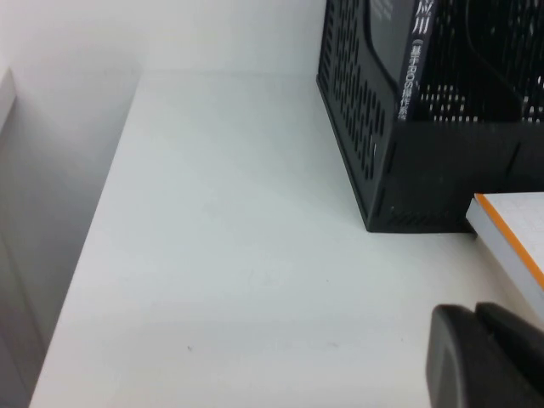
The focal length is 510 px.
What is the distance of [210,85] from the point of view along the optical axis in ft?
1.788

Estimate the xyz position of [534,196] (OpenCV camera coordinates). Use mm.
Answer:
(183, -13, 360)

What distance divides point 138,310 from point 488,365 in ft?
0.809

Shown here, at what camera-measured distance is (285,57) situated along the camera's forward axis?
57.1cm

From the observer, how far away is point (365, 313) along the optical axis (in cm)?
32.1

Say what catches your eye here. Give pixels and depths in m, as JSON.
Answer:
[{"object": "stand", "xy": [365, 127], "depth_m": 0.389}, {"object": "white table", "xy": [222, 256], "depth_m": 0.344}]

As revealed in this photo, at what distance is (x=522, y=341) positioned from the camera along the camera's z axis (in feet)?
0.300

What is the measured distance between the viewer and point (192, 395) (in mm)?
263

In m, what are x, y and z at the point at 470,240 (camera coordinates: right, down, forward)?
(0.152, 0.019, 0.392)

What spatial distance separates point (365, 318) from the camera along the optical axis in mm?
318

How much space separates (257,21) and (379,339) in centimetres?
37.5

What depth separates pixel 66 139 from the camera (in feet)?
1.978

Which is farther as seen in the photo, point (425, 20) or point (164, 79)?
point (164, 79)

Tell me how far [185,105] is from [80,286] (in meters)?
0.247

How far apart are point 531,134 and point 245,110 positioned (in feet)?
0.863

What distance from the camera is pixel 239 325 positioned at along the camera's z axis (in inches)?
11.85

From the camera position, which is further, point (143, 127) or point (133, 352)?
point (143, 127)

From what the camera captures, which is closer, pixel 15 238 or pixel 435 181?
pixel 435 181
